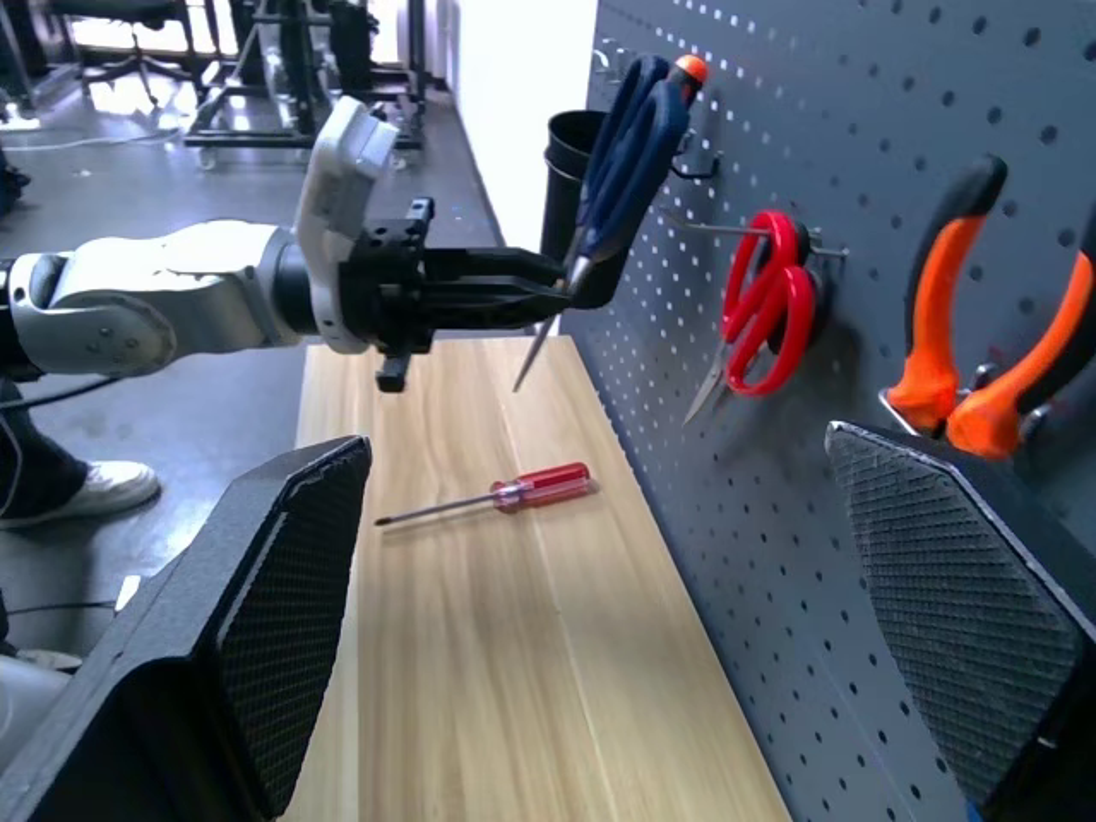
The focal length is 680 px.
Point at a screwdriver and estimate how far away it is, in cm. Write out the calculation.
Pixel: (557, 483)
Endpoints: (379, 525), (589, 477)
Span in the image = sqrt((589 - 379)**2 + (525 - 477)**2) = 215 px
Real span ~ 17.4 cm
Distance from the camera = focal length * real span / span in the image = 680 * 17.4 / 215 = 55.0 cm
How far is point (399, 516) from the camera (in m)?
0.52
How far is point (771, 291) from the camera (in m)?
0.31
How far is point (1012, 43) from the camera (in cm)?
22.4
